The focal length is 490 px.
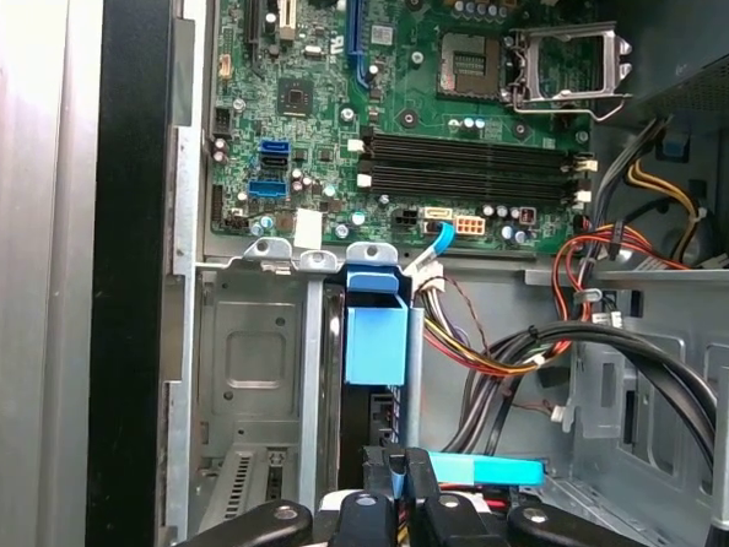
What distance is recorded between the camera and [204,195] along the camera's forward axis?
0.287 m

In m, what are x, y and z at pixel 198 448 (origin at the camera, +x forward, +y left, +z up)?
(0.297, 0.103, -0.109)

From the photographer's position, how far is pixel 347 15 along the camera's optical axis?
1.002 ft

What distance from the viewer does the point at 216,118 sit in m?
0.289

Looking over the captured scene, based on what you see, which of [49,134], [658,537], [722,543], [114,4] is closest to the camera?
[114,4]

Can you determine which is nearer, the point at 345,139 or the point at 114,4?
the point at 114,4

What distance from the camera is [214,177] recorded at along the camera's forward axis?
293 millimetres

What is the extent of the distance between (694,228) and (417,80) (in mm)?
192

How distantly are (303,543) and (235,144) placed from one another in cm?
24.4

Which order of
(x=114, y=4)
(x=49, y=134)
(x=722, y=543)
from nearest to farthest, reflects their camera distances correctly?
(x=114, y=4)
(x=722, y=543)
(x=49, y=134)

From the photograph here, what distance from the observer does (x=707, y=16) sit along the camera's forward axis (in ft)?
0.821

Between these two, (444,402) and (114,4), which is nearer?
(114,4)

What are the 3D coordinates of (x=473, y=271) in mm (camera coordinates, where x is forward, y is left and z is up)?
(328, -73, 1)

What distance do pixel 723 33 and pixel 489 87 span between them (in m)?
0.123

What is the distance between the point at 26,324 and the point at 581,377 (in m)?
0.337

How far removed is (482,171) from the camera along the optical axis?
0.314 m

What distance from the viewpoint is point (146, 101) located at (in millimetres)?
137

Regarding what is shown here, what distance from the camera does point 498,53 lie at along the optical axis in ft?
1.046

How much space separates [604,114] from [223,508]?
0.319 meters

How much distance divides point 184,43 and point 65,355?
0.768ft

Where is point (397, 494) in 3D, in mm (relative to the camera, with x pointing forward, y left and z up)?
(139, -9, -64)

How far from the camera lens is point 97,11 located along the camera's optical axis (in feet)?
0.987

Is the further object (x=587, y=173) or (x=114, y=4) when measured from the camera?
(x=587, y=173)
